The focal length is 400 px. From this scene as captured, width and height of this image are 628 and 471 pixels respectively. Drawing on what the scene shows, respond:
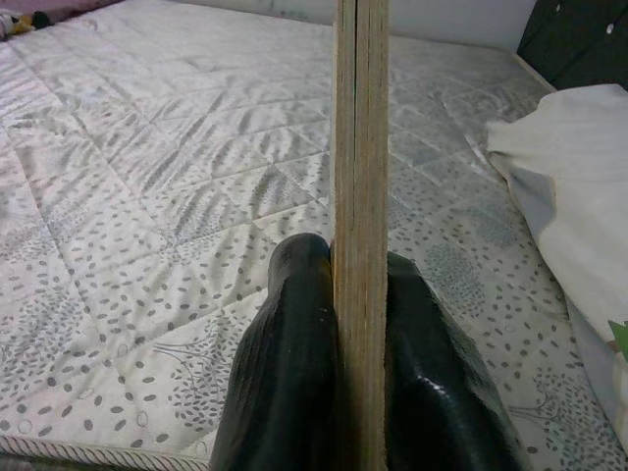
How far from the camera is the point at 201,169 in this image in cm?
54.5

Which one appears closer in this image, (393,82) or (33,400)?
(33,400)

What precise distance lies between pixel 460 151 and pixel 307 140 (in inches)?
10.76

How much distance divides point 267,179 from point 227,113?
217 mm

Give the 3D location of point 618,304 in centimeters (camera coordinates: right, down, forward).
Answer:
(26.1, 5.9, 33.7)

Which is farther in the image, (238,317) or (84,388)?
(238,317)

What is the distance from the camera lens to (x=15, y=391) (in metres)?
0.29

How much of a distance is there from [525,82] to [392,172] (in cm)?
69.7

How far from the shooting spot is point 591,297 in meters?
0.36

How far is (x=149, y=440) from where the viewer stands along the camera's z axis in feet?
0.91

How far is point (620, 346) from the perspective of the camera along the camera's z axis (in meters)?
0.32

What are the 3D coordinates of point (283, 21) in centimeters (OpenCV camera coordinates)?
(-10.5, -69.3, 126.0)

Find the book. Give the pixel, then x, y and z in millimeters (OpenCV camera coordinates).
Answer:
[360, 196], at (7, -7, 66)

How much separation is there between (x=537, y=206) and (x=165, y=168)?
486mm

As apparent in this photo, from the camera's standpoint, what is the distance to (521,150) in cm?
56.5

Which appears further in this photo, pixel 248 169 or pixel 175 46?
pixel 175 46

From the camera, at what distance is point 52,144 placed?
0.56 meters

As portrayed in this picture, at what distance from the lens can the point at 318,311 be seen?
6.5cm
